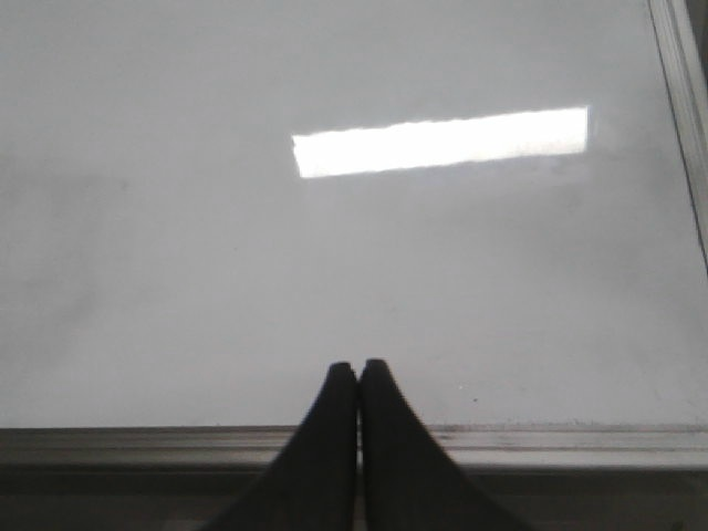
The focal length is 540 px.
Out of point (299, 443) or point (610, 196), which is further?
point (610, 196)

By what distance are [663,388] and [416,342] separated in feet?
0.374

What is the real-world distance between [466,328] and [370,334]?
0.048 metres

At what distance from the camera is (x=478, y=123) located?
11.85 inches

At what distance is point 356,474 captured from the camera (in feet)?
0.266

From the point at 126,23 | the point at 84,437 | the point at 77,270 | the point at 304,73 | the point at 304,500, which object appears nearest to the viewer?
the point at 304,500

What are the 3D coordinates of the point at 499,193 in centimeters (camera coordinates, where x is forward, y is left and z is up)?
(28.9, -7.5, 3.3)

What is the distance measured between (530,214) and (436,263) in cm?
5.6

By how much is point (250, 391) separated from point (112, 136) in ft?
0.574

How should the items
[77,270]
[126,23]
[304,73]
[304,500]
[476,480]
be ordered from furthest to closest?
[126,23] → [304,73] → [77,270] → [476,480] → [304,500]

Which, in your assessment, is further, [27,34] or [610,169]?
[27,34]

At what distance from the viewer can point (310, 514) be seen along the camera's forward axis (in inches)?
2.49

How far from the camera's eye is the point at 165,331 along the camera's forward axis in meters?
0.286

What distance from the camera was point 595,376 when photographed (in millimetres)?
256

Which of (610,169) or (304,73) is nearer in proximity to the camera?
(610,169)

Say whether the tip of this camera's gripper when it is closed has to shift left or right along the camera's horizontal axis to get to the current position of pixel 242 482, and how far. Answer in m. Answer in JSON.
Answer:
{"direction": "left", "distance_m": 0.058}

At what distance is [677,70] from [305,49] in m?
0.208

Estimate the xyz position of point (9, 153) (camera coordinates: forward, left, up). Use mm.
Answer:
(330, 211, 61)

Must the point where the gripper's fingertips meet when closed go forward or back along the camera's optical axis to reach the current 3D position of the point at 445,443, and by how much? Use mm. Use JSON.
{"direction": "forward", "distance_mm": 134}

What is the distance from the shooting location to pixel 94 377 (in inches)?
11.12

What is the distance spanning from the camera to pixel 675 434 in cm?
24.5

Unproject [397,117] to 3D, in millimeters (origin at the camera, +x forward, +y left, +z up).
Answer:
(308, -22, 77)

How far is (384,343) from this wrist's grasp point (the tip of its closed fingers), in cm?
15.5

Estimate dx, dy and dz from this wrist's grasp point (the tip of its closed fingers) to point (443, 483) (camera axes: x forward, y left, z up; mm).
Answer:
(-47, -10, 2)

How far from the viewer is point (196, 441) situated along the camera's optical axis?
26.6cm

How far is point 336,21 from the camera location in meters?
0.329

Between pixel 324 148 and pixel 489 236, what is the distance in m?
0.104
